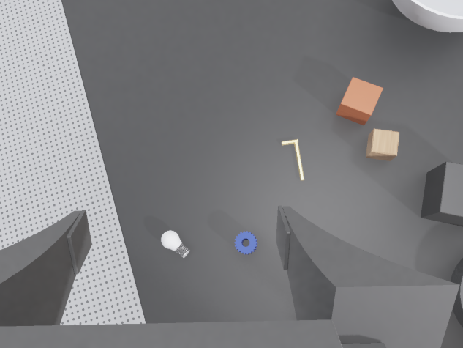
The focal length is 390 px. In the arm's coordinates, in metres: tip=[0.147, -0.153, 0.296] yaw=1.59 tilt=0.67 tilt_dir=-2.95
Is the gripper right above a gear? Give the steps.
Gear: pixel (242, 239)
Where the gripper would land if lowered straight down: (241, 248)
Gap right in the picture ≈ 0.001 m
Gap up in the picture ≈ 0.010 m
Picture right, in the arm's axes = (cos(yaw), sin(yaw)) = (cos(1.59), sin(1.59)) = (-0.019, 1.000)
Picture up, in the arm's axes = (-sin(yaw), cos(yaw)) = (-1.000, -0.019)
Move = gap right × picture right + gap up × picture up = 0.001 × (-0.019, 1.000) + 0.010 × (-1.000, -0.019) = (-0.010, 0.001) m
New position = tip + move = (0.147, -0.153) + (-0.010, 0.001) = (0.137, -0.152) m
Distance to move = √((-0.010)² + 0.001²) = 0.010 m
Lined up (within 0.02 m)? 0.010 < 0.02, so yes
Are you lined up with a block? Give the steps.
Block: pixel (359, 101)
Where the gripper would land if lowered straight down: (241, 248)
Gap right in the picture ≈ 0.134 m
Gap up in the picture ≈ 0.152 m
Picture right, in the arm's axes = (cos(yaw), sin(yaw)) = (cos(1.59), sin(1.59)) = (-0.019, 1.000)
Picture up, in the arm's axes = (-sin(yaw), cos(yaw)) = (-1.000, -0.019)
Move = gap right × picture right + gap up × picture up = 0.134 × (-0.019, 1.000) + 0.152 × (-1.000, -0.019) = (-0.155, 0.131) m
New position = tip + move = (0.147, -0.153) + (-0.155, 0.131) = (-0.008, -0.022) m
Distance to move = √((-0.155)² + 0.131²) = 0.203 m
Lined up (within 0.02 m)? 0.203 ≥ 0.02, so no
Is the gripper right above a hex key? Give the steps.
Hex key: pixel (298, 156)
Where the gripper would land if lowered straight down: (241, 248)
Gap right in the picture ≈ 0.068 m
Gap up in the picture ≈ 0.103 m
Picture right, in the arm's axes = (cos(yaw), sin(yaw)) = (cos(1.59), sin(1.59)) = (-0.019, 1.000)
Picture up, in the arm's axes = (-sin(yaw), cos(yaw)) = (-1.000, -0.019)
Move = gap right × picture right + gap up × picture up = 0.068 × (-0.019, 1.000) + 0.103 × (-1.000, -0.019) = (-0.104, 0.066) m
New position = tip + move = (0.147, -0.153) + (-0.104, 0.066) = (0.043, -0.087) m
Distance to move = √((-0.104)² + 0.066²) = 0.123 m
Lined up (within 0.02 m)? 0.123 ≥ 0.02, so no
